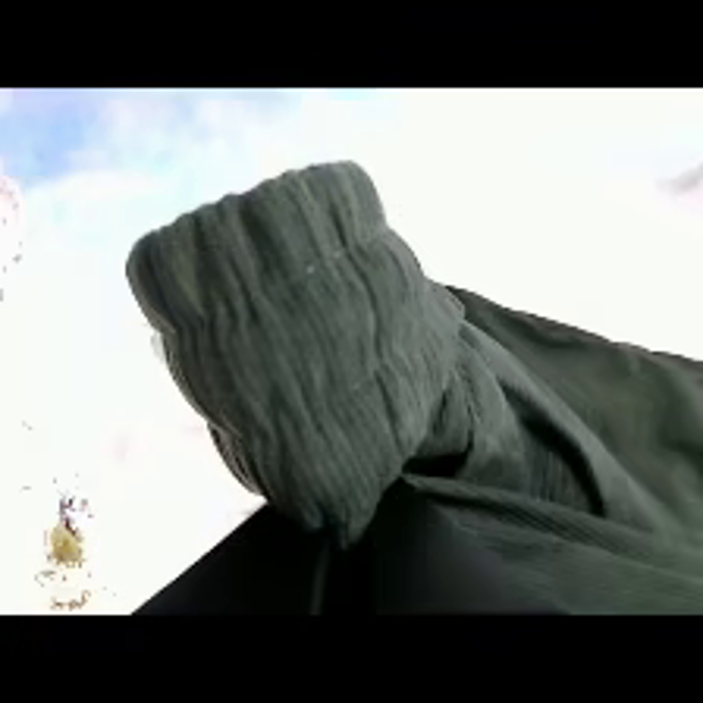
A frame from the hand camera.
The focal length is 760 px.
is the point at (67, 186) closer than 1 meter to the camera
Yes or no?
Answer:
Yes
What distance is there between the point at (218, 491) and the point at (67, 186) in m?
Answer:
Straight line: 0.219 meters.
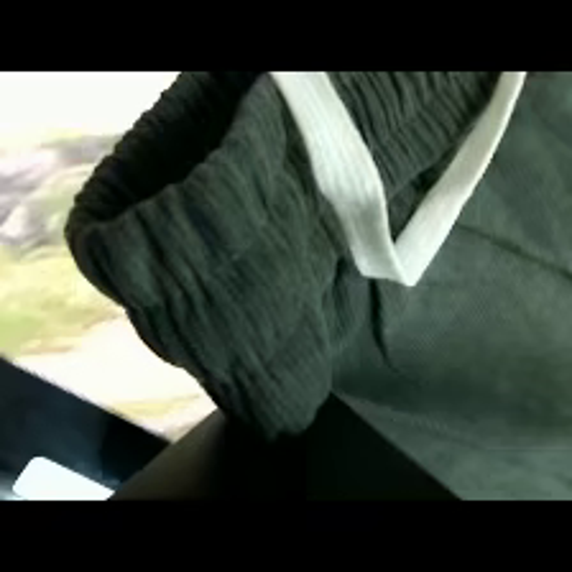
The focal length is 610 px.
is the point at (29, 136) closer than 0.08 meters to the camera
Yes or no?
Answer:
No
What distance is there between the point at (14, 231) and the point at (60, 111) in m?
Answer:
Straight line: 0.042 meters.
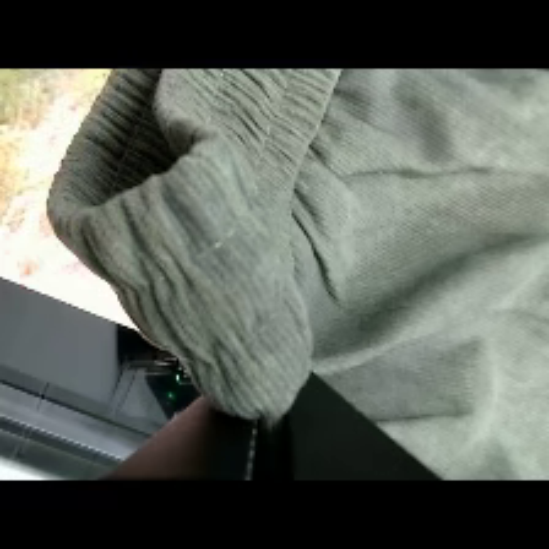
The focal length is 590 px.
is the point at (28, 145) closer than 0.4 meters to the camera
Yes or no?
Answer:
Yes
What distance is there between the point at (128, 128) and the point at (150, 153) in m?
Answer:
Straight line: 0.006 meters.
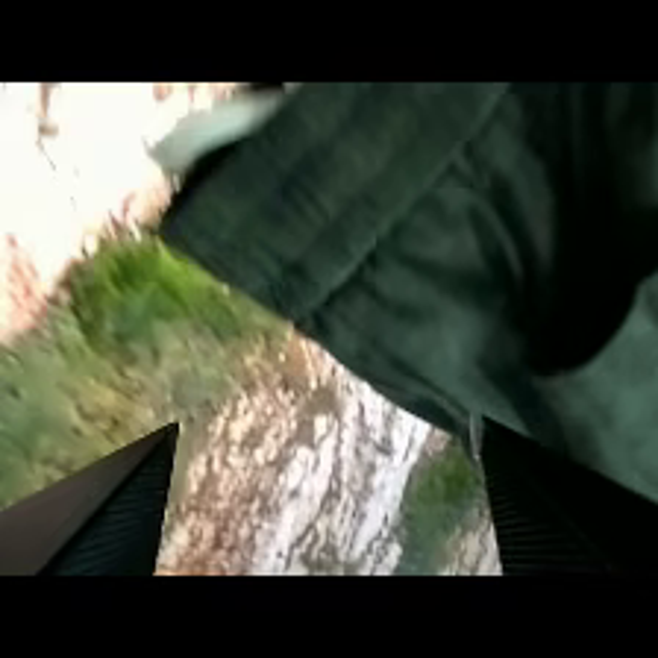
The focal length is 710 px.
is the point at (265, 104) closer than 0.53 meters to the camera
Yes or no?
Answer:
Yes
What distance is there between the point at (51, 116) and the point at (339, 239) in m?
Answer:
Straight line: 0.107 meters.
